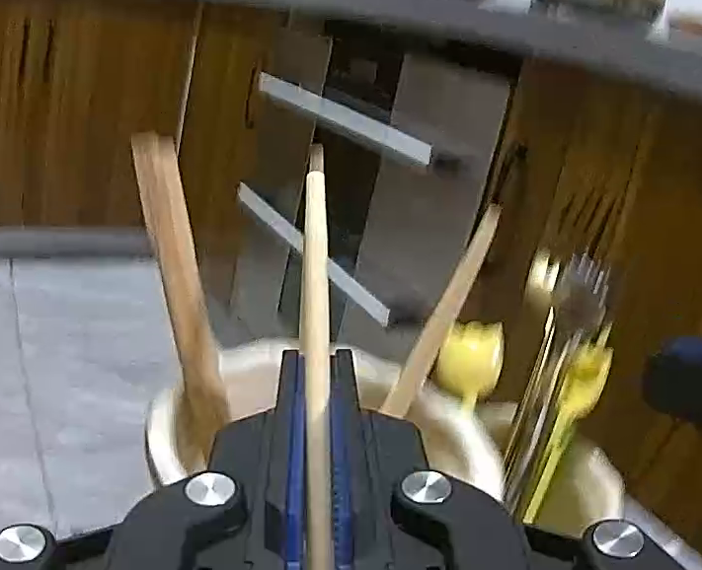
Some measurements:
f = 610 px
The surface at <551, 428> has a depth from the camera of 22.2 centimeters.
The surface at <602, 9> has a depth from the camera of 74.8 centimeters.
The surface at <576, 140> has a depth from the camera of 55.5 centimeters.
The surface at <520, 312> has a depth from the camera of 63.1 centimeters.
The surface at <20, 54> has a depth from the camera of 119.2 centimeters.
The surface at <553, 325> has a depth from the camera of 23.7 centimeters.
